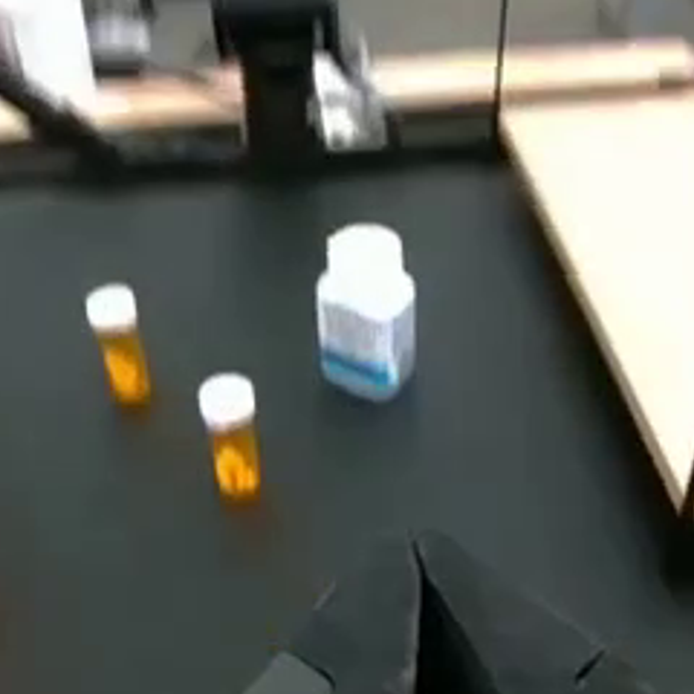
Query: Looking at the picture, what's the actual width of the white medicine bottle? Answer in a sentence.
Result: I'd say 5.1 cm.
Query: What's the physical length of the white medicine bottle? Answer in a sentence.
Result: I make the white medicine bottle about 9.7 cm.
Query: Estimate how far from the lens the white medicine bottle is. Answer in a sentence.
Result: That's 49.6 cm.
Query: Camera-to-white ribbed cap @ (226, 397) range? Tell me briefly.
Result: About 45.2 cm from the camera.
